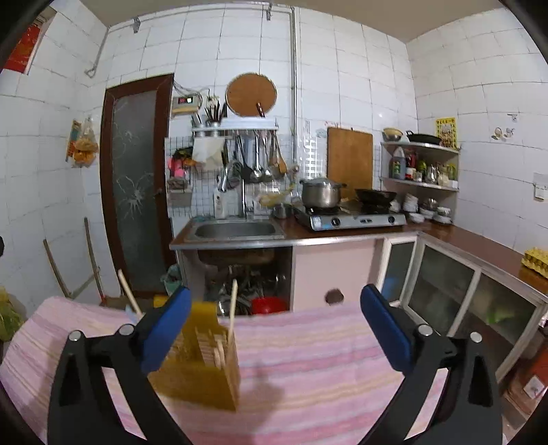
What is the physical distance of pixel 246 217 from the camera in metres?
1.457

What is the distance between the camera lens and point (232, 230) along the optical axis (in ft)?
3.961

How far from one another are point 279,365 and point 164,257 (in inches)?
59.66

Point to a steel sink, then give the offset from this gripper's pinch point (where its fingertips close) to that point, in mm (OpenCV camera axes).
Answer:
(236, 231), offset (-217, -2, 1063)

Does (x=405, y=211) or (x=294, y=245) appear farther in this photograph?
(x=405, y=211)

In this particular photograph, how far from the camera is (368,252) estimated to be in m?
1.238

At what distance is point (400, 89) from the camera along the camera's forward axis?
150.9 centimetres

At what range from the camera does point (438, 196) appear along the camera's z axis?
4.773ft

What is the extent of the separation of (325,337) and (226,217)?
46.69 inches

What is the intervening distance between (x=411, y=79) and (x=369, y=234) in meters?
1.888

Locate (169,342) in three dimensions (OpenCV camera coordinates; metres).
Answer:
(-0.049, 0.054, 0.078)

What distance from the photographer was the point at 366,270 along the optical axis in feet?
4.191

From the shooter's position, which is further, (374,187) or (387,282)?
(374,187)

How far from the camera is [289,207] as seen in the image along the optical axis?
1.508 meters

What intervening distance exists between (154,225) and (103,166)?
2.283 feet

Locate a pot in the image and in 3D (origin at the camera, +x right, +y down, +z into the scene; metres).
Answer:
(321, 195), at (0.272, -0.173, 1.197)

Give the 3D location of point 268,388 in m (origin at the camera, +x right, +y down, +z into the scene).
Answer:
(-0.010, 0.279, 0.281)

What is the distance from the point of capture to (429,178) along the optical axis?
135.3cm

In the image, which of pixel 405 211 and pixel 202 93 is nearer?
pixel 202 93
